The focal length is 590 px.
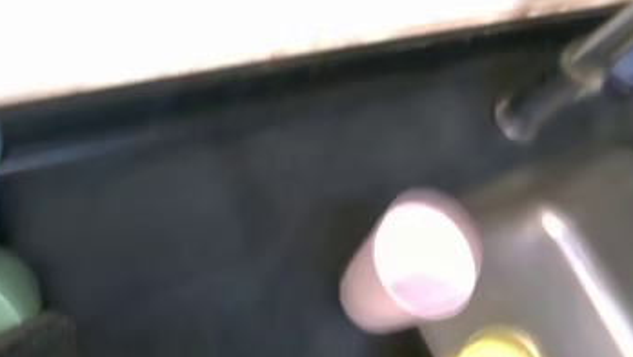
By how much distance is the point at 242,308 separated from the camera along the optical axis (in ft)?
1.356

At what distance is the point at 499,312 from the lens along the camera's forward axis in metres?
0.506

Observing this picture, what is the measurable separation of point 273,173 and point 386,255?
132mm

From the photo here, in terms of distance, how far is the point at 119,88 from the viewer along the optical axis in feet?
1.396

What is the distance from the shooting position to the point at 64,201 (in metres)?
0.397

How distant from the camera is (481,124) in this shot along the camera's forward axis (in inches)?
24.48

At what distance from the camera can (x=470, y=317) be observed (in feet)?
1.608

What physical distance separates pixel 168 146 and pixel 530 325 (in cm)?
34.3

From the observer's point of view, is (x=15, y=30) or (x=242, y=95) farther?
(x=242, y=95)

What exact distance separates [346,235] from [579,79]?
0.860 ft

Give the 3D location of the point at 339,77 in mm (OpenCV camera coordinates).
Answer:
(22, -95, 558)

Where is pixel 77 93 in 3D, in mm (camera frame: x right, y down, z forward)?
(-164, -58, 407)

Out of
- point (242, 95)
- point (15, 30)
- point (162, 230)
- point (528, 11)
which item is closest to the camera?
point (15, 30)

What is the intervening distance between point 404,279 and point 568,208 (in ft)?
0.957

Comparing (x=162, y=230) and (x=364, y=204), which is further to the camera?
(x=364, y=204)

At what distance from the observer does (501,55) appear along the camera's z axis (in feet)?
2.281

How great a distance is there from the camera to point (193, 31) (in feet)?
1.408

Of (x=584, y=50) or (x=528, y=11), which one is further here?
(x=528, y=11)

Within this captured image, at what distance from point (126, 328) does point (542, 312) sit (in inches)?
14.15

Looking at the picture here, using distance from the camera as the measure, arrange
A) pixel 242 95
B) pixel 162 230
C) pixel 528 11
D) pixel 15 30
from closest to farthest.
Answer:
pixel 15 30 → pixel 162 230 → pixel 242 95 → pixel 528 11

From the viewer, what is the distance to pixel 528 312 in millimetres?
520

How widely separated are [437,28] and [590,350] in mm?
337

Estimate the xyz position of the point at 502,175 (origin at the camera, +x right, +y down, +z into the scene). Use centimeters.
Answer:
(19.0, -0.3, 59.7)
